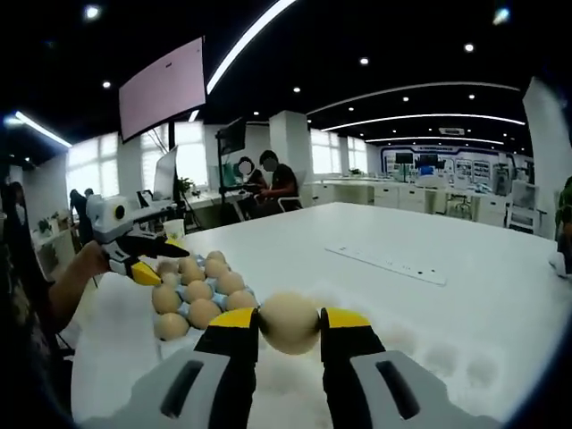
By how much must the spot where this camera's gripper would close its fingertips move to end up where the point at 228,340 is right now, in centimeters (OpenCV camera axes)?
(-3.8, -0.3, -6.0)

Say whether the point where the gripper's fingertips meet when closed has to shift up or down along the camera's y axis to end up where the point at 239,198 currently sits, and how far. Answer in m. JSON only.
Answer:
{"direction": "up", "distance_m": 0.327}

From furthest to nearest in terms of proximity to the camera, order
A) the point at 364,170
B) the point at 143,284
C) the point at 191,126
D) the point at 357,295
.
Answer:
the point at 364,170, the point at 191,126, the point at 357,295, the point at 143,284

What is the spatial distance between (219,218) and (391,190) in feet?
7.620

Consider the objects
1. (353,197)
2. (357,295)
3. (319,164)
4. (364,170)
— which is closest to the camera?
(357,295)

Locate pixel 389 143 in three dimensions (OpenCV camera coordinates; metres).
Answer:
(3.734, -2.902, 5.885)

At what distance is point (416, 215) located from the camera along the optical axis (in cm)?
70.3

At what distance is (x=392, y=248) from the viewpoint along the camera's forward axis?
417 mm

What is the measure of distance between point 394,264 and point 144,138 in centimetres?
513.0

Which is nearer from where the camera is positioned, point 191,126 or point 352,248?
point 352,248

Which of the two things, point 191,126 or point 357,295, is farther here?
point 191,126

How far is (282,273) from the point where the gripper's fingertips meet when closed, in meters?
0.238

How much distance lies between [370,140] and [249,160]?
5326 mm

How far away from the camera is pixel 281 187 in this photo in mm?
2326

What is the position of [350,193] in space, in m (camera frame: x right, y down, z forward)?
(1.112, -0.500, 3.247)

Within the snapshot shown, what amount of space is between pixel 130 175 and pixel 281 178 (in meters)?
3.756

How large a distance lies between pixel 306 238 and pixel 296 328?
18.14 inches

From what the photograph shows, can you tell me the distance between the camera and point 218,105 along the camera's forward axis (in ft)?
11.478

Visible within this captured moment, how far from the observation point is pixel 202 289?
8.54 inches

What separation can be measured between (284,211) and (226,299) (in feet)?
6.526

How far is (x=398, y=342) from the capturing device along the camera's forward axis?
15.8 cm

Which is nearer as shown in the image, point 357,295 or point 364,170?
point 357,295

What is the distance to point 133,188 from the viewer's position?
10.651 ft

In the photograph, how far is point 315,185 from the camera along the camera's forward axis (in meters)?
3.553

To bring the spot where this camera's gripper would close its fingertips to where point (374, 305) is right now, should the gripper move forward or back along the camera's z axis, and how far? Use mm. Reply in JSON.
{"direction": "forward", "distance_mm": 108}

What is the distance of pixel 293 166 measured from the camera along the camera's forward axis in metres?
4.244

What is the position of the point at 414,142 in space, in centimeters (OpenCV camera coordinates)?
(446.1, -280.6, 520.3)
